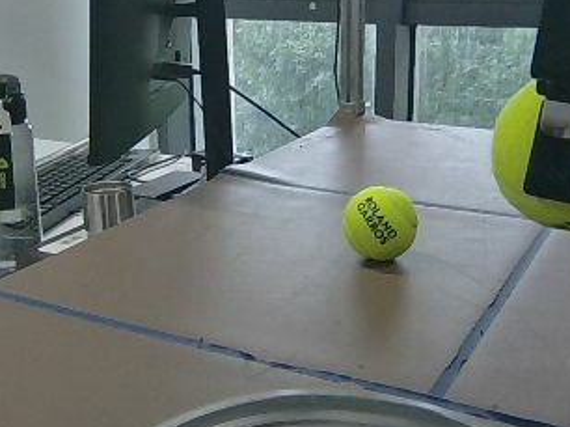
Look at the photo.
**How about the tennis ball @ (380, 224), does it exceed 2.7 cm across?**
Yes.

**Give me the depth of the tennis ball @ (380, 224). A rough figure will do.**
76 cm.

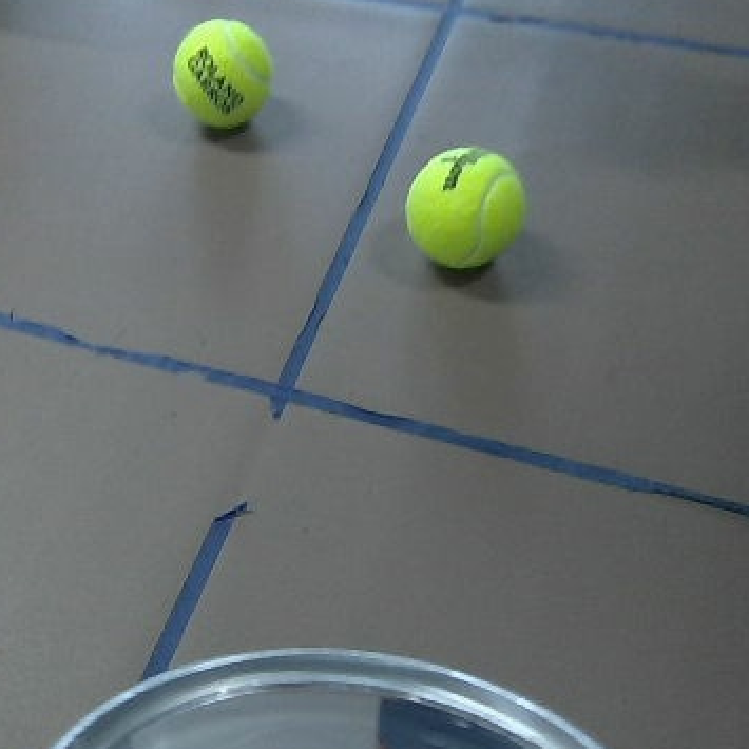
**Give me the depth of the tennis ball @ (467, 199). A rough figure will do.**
55 cm.

